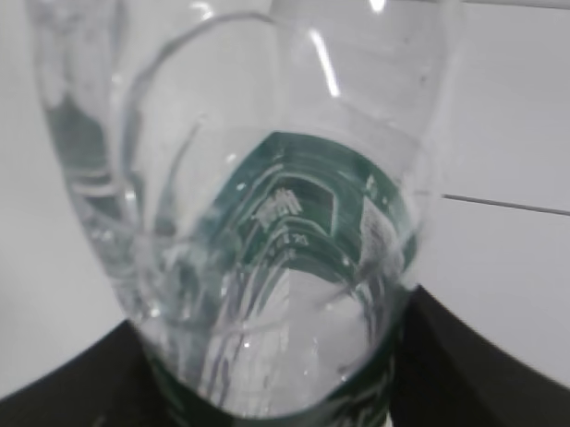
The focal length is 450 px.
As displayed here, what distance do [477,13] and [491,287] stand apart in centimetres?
20.0

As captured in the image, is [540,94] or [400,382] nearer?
[400,382]

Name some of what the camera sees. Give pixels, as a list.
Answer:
- bottle (261, 223)

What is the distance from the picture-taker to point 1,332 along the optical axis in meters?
0.273

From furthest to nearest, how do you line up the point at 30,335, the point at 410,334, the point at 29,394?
the point at 30,335 > the point at 410,334 > the point at 29,394

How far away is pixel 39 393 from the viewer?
0.068 metres

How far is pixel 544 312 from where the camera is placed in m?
0.296

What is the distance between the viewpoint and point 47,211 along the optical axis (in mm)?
300

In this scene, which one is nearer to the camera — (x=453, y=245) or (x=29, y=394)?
(x=29, y=394)

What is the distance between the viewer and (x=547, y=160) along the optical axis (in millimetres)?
303

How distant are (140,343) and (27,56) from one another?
0.817 ft

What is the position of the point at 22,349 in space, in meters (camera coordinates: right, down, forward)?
(-0.165, 0.085, 0.292)

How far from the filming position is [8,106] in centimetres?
25.7

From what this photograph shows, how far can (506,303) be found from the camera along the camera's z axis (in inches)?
12.04

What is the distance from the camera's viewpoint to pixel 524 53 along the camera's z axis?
317mm

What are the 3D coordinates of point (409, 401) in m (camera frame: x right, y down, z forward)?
(0.025, 0.037, 0.092)

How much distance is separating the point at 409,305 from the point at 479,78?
0.921 feet

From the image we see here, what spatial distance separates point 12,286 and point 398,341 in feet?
0.855
